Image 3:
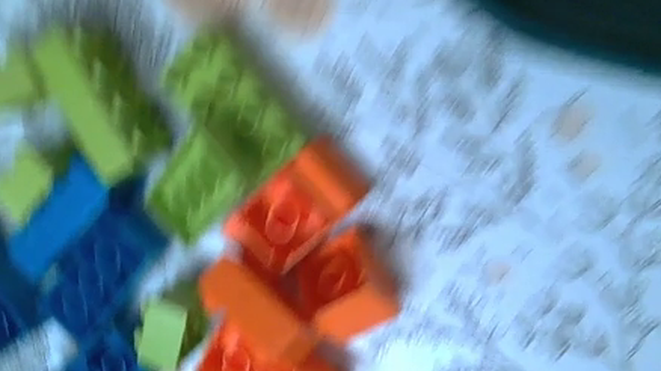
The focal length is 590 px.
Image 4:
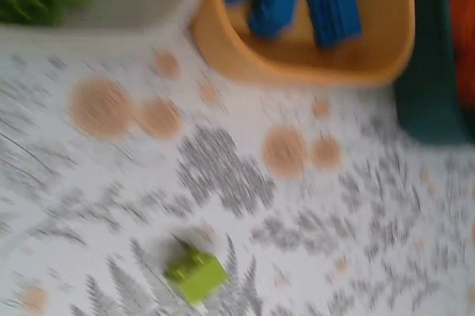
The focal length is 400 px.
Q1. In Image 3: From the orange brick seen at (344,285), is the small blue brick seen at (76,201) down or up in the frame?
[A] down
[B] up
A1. B

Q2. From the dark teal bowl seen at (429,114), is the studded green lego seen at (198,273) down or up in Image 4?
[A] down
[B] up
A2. A

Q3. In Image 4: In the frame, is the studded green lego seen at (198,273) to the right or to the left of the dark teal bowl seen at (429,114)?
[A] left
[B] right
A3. A

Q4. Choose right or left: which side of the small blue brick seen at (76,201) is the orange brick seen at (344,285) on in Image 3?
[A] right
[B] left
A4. A

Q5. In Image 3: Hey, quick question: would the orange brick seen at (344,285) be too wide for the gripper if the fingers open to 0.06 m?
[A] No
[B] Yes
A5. A

